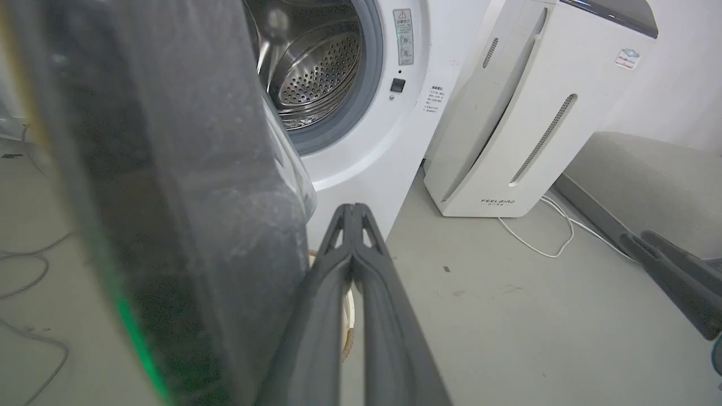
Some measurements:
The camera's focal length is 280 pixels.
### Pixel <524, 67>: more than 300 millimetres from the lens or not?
yes

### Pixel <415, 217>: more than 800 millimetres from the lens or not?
yes

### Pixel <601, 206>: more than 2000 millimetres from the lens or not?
no

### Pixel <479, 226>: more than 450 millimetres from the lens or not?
yes

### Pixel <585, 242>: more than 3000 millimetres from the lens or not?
no

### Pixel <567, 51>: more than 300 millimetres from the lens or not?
yes

